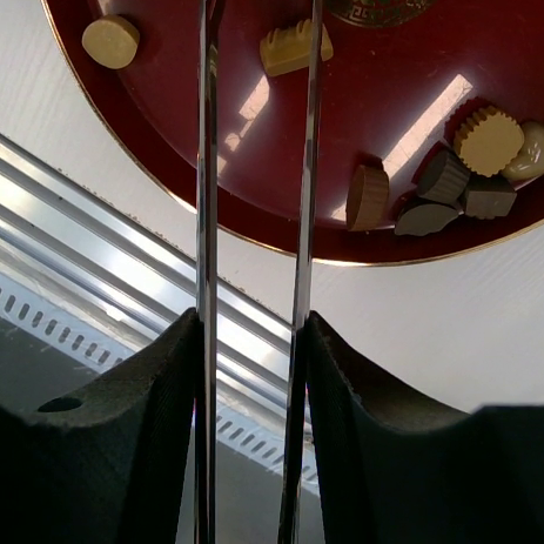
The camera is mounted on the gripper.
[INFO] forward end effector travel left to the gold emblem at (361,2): 14.3cm.
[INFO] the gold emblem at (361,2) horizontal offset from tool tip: 4.8cm to the right.
